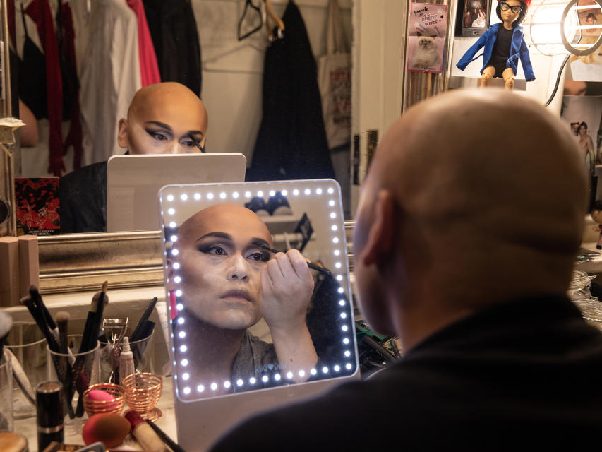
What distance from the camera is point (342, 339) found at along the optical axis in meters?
0.89

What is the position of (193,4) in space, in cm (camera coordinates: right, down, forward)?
(-23, -47, 116)

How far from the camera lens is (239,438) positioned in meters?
0.39

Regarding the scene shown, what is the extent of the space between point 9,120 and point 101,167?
0.62ft

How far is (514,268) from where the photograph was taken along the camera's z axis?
0.42 meters

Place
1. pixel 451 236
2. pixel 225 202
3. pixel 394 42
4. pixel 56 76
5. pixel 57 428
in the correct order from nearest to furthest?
pixel 451 236
pixel 57 428
pixel 225 202
pixel 56 76
pixel 394 42

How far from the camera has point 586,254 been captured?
1462 mm

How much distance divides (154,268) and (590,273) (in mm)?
1129

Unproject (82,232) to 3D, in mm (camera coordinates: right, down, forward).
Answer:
(-460, 14, 1147)

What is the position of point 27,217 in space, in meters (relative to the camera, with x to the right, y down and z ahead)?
(-0.55, -0.02, 1.10)

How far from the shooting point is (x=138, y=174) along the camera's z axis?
3.58ft

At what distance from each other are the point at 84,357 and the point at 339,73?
2.74 ft

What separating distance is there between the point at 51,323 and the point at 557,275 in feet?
2.38

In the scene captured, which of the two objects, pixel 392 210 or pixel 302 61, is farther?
pixel 302 61

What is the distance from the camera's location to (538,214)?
1.38 feet

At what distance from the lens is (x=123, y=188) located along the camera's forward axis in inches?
43.6

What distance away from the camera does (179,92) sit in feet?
3.86

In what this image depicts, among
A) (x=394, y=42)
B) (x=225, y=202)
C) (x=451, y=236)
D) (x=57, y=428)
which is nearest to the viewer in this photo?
(x=451, y=236)

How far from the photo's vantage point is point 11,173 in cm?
108

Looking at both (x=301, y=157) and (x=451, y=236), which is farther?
(x=301, y=157)

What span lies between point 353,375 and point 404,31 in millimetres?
861

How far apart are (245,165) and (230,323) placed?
0.45m
